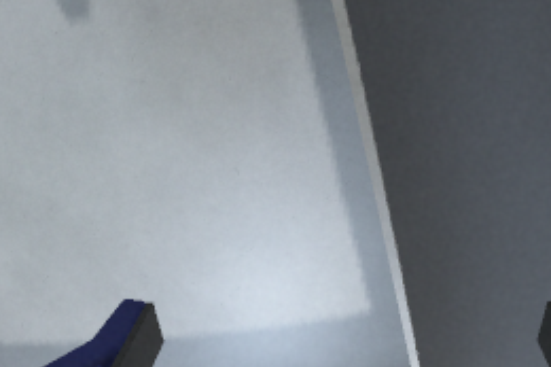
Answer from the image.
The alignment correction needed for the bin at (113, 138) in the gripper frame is 8 cm left and 3 cm up.
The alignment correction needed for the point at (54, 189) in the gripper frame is 12 cm left and 1 cm up.
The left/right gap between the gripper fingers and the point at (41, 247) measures 13 cm left.
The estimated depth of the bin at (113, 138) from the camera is 16 cm.
